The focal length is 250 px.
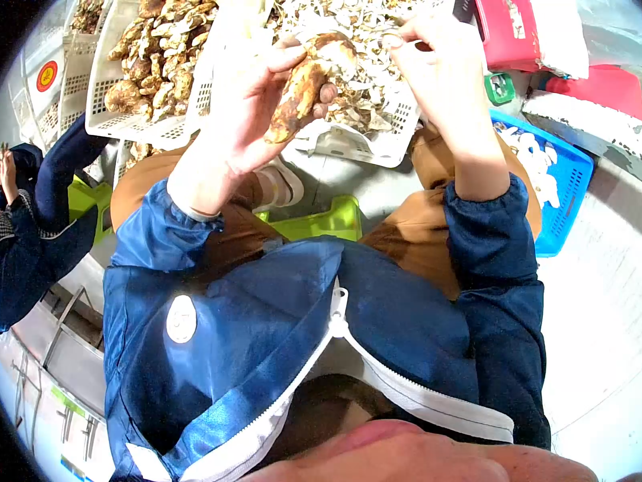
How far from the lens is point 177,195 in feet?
0.665

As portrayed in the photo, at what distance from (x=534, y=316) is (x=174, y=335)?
0.328m

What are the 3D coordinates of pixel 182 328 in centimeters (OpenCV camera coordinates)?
(-8.9, 5.4, 13.1)

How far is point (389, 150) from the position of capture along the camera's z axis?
1.280ft

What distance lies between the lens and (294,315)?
5.27 inches

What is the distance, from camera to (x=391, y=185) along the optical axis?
2.532ft

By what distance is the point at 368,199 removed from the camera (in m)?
0.819

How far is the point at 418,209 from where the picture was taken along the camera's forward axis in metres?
0.380

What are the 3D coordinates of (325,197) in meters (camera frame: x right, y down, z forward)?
(0.014, -0.145, 0.821)

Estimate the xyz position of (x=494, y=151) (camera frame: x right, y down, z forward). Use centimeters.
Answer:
(15.0, -8.0, 16.7)

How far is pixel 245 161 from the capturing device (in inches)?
8.16

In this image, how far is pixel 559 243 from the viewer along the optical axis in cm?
60.2

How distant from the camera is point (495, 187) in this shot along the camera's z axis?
18.1 cm

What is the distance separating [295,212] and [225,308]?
29.97 inches

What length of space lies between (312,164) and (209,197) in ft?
1.879
